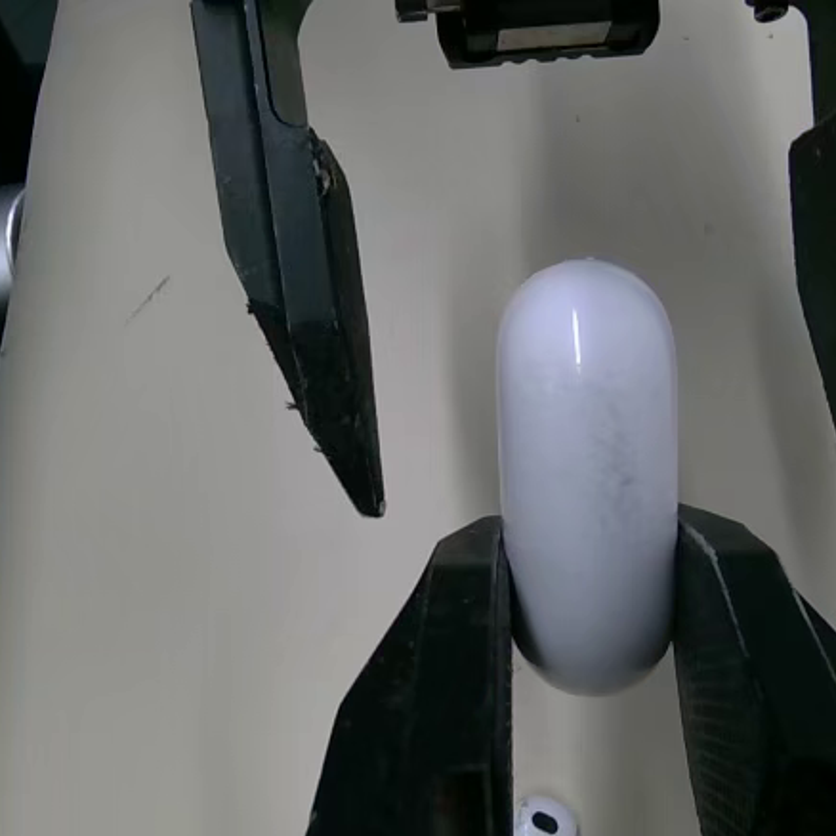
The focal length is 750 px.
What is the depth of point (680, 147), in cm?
22.8
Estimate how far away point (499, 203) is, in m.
0.223
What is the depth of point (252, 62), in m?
0.090
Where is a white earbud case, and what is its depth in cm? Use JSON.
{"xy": [590, 460], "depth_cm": 7.8}
